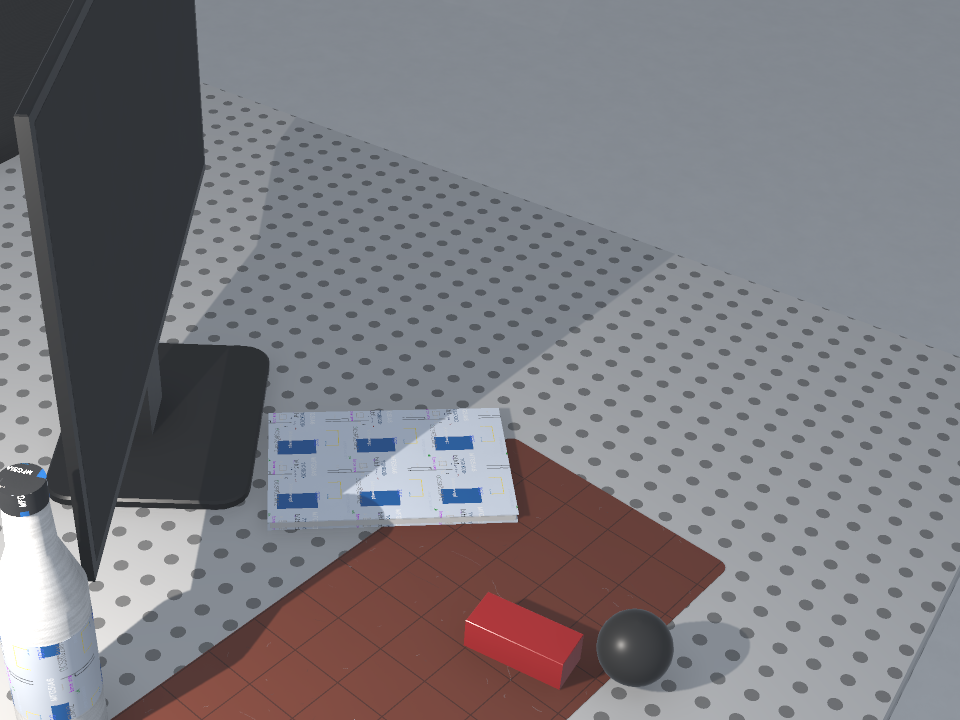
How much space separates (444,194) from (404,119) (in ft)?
7.181

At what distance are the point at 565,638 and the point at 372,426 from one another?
0.993 feet

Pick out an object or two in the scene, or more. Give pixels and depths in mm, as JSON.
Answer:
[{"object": "monitor", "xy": [121, 270], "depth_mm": 1035}, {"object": "bottle", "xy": [44, 609], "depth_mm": 898}]

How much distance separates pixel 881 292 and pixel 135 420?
95.68 inches

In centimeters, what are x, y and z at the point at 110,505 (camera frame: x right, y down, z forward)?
(-26.4, 10.4, 102.5)

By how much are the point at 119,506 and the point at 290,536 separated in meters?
0.145

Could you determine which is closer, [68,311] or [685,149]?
[68,311]

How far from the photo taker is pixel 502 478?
1.227 m

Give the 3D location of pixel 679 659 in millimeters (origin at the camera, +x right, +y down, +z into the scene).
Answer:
(152, 228, 1089)

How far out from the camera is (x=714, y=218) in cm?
344.9

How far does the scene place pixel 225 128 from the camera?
1716 millimetres

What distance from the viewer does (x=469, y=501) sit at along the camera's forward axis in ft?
3.942

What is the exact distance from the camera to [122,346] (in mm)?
1048

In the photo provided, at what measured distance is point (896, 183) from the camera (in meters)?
3.642

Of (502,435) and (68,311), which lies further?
(502,435)

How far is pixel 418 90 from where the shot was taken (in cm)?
390.0

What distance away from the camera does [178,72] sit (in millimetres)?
1255

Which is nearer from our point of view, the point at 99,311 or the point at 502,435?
the point at 99,311
